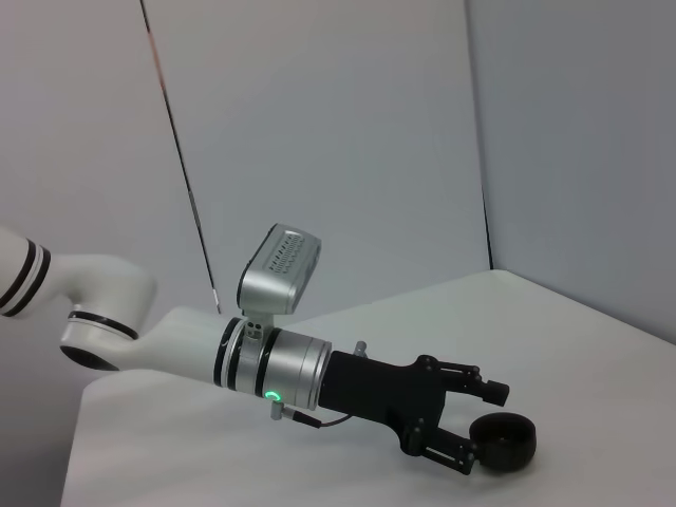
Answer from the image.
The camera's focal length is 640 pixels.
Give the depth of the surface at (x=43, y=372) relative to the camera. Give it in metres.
0.787 m
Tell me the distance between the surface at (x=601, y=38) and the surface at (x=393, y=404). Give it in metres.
0.420 m
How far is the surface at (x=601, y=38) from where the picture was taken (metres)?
0.634 m
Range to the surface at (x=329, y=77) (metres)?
0.806 m
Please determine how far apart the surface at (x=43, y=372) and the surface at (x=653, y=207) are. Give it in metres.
0.712 m
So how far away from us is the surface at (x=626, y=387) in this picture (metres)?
0.589 m
